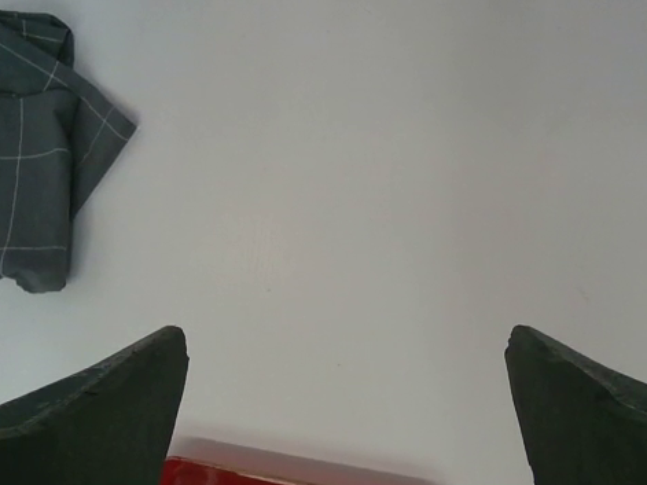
[request] How far is the spot at pixel 547,204 from me, looking through this camera? Roughly is fine. Don't use digits.
[reply] three hundred sixty-five millimetres
[request] How far is the spot at pixel 383,434 from me, looking through this camera? Roughly is fine. Don't use digits.
[reply] three hundred seventy-one millimetres
[request] How far is the spot at pixel 319,89 from me, looking through this camera? Roughly is fine. Don't use digits.
[reply] four hundred fifty-six millimetres
[request] How far is the spot at pixel 481,296 from me, looking through this camera? Roughly is fine. Don't use digits.
[reply] three hundred sixty-eight millimetres
[request] How far is the spot at pixel 328,98 from me, looking through this camera? Roughly is fine. Don't use digits.
[reply] four hundred fifty millimetres
[request] How far is the spot at pixel 201,48 from me, looking through this camera? Roughly is fine. Don't use digits.
[reply] five hundred fourteen millimetres
[request] I'd like the distance from the camera to the spot at pixel 260,396. Roughly is fine. Don't use digits.
[reply] four hundred fourteen millimetres
